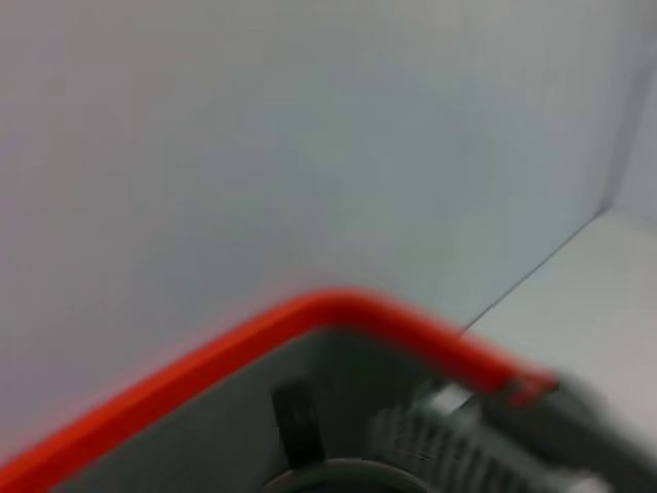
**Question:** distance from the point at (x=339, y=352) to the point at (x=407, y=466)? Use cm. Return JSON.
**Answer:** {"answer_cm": 9.9}

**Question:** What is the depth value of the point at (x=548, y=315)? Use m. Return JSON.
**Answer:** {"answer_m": 0.625}

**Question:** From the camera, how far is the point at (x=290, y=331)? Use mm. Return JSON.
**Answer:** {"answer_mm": 359}

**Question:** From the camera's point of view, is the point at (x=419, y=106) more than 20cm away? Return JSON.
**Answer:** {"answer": true}

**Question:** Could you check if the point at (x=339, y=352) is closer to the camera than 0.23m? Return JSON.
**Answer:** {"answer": false}

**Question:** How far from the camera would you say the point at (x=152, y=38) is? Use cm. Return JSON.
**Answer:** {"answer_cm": 23.4}

